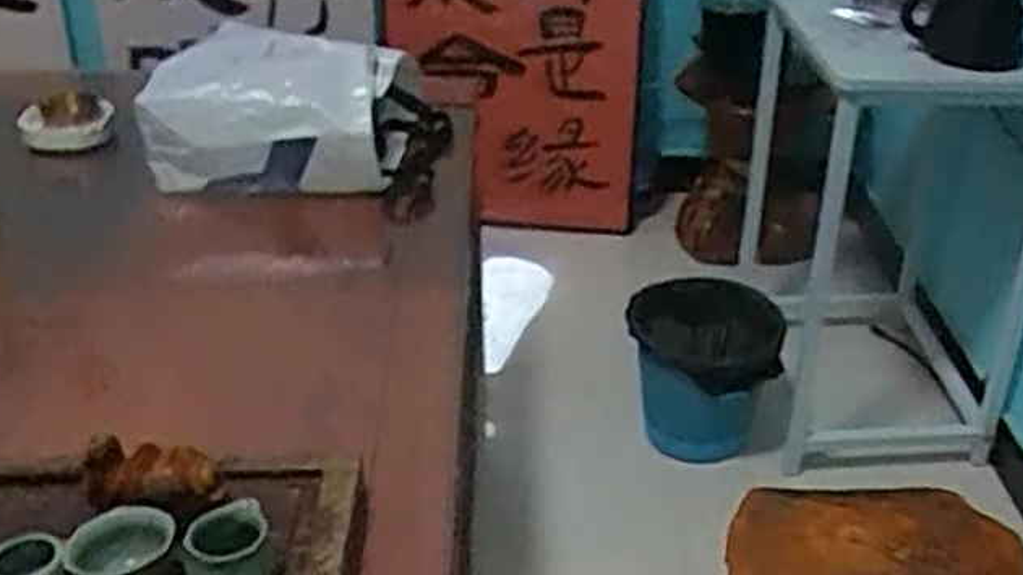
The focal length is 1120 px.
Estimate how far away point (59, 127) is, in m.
1.637
